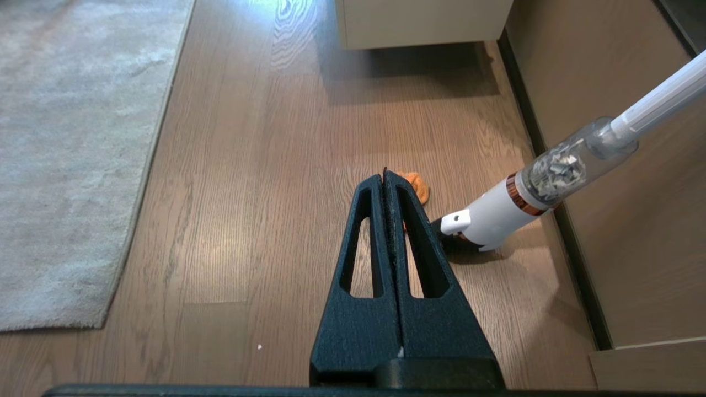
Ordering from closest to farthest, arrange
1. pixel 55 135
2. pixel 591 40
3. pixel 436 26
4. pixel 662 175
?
pixel 662 175
pixel 591 40
pixel 436 26
pixel 55 135

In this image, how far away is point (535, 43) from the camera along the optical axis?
0.765 m

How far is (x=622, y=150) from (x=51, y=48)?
1.435m

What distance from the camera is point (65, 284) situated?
2.322 feet

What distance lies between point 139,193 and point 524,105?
920mm

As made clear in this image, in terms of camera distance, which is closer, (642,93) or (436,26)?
(642,93)

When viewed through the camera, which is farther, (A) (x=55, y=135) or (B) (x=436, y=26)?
(A) (x=55, y=135)

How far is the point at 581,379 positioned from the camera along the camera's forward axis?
0.592m

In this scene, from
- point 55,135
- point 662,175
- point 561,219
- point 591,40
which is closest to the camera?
point 662,175

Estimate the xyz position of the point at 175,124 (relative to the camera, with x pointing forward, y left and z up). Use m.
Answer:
(0.897, 0.448, 0.192)

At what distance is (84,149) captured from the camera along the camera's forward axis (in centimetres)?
87.0

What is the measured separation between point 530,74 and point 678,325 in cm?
56.9

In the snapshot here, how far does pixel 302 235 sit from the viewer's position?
0.741 meters

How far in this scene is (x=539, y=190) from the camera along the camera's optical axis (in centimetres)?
49.7

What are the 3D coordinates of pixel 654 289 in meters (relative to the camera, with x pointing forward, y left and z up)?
(0.490, -0.429, -0.126)

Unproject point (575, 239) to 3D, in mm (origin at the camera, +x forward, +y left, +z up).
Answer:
(668, -426, -74)

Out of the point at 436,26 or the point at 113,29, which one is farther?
the point at 113,29

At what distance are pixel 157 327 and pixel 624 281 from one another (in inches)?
32.32

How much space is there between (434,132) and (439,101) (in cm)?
10.0

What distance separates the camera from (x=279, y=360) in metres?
0.633

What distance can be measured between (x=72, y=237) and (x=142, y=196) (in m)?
0.163

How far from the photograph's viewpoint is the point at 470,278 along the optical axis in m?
0.681

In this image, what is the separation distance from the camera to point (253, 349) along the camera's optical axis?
2.113 ft
